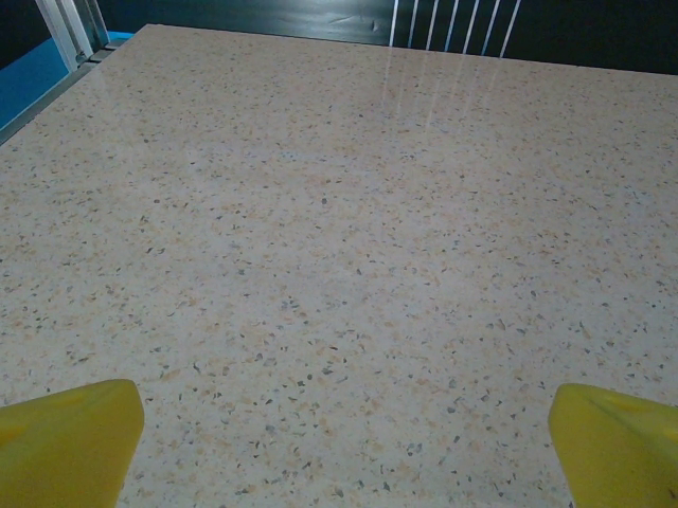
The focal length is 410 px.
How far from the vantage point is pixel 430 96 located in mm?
347

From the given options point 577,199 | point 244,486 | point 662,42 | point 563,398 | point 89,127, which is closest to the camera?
point 563,398

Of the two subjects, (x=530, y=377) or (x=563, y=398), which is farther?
(x=530, y=377)

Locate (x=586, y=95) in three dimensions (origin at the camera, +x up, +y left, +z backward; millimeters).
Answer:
(140, -220, -363)

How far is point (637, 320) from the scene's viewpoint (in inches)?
8.00

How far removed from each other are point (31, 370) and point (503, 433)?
0.197 metres

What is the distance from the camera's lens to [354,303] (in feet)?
0.664

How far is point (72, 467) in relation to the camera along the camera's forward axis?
70 millimetres

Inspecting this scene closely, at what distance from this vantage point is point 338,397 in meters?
0.170

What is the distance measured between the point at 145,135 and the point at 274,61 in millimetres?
151

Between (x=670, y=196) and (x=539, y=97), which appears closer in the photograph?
(x=670, y=196)

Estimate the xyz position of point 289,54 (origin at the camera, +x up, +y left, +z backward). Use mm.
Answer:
(189, 47, -391)

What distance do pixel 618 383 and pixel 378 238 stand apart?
0.431 feet

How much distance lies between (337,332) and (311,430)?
4.5cm

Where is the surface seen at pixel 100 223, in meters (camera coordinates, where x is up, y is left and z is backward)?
(0.017, 0.135, -0.231)

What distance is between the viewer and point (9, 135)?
0.303 metres

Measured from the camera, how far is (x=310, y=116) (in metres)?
0.316

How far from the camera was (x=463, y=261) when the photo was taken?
223 mm

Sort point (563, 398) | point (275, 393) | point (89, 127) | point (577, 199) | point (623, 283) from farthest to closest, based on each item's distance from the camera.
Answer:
point (89, 127)
point (577, 199)
point (623, 283)
point (275, 393)
point (563, 398)

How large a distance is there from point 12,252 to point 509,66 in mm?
423

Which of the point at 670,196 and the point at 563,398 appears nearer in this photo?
the point at 563,398

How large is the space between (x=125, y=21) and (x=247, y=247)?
36.5 centimetres

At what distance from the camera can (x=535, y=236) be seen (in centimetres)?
23.9
